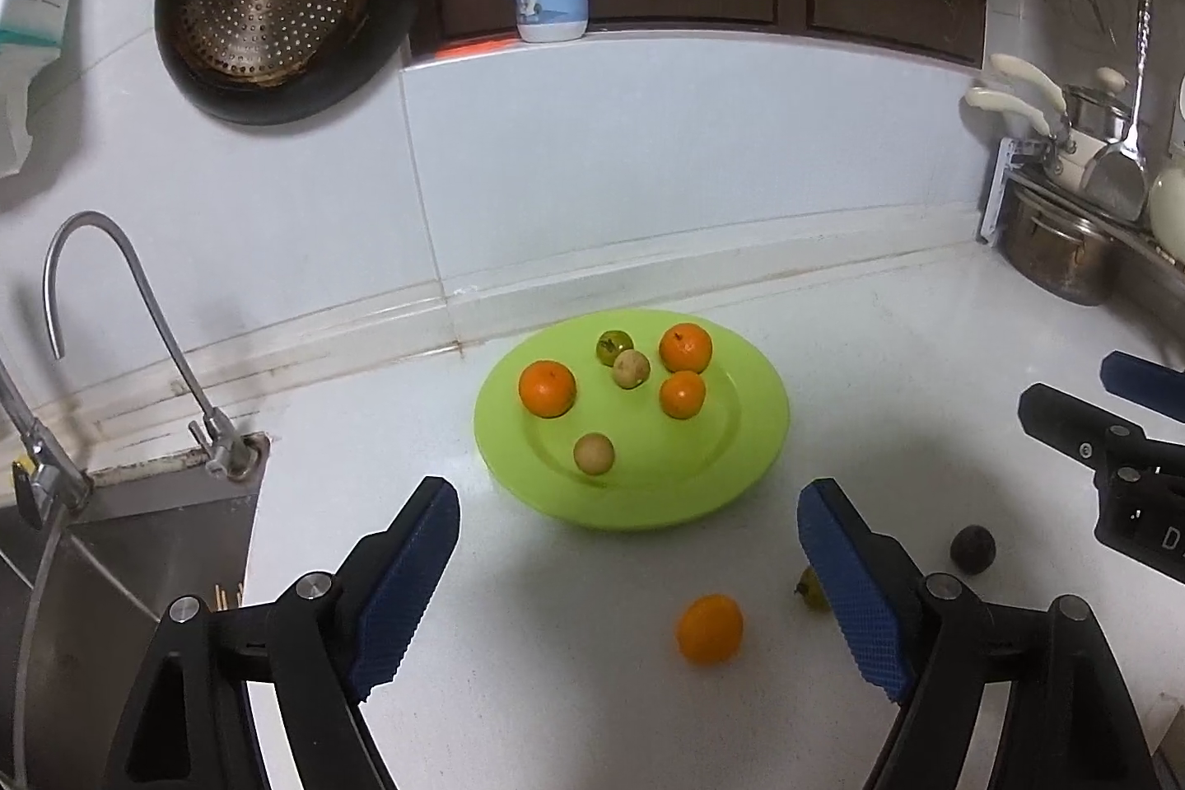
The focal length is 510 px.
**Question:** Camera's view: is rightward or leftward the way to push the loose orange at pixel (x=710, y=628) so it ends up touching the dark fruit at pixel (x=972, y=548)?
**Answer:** Rightward.

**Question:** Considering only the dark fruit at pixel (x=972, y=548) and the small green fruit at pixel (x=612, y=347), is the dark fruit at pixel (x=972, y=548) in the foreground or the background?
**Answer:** The foreground.

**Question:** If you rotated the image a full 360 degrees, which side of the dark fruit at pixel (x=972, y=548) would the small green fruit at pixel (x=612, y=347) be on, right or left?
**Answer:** Left.

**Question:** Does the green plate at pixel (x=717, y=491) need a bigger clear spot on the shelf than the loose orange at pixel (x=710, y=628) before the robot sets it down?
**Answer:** Yes.

